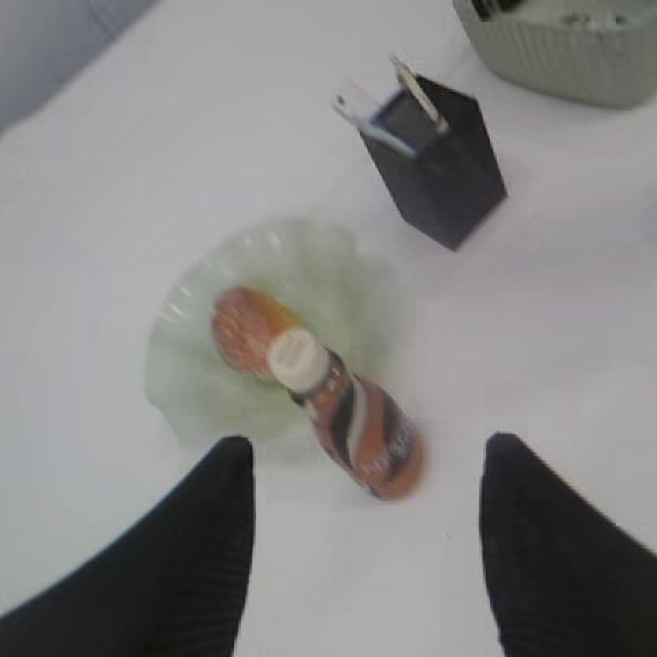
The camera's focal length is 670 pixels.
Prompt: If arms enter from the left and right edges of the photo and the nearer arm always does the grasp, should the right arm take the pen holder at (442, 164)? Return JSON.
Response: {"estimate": "yes"}

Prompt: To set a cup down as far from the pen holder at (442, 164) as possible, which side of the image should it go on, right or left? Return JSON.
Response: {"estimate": "left"}

